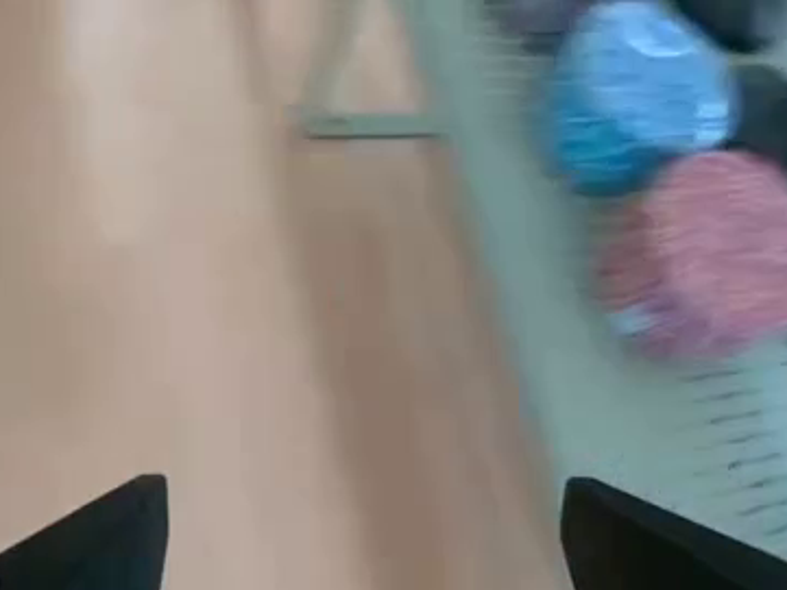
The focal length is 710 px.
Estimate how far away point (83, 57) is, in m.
0.367
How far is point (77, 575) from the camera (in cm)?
7.4
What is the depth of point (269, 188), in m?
0.378
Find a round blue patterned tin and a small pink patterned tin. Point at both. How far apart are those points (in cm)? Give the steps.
Round blue patterned tin: at (637, 101), depth ≈ 22.3 cm
Small pink patterned tin: at (713, 275), depth ≈ 20.6 cm
Difference across the image ≈ 6.0 cm
Depth difference = 22.3 - 20.6 = 1.7 cm
Total distance = √(difference across the image² + depth difference²) = √(6.0² + 1.7²) = 6.2 cm
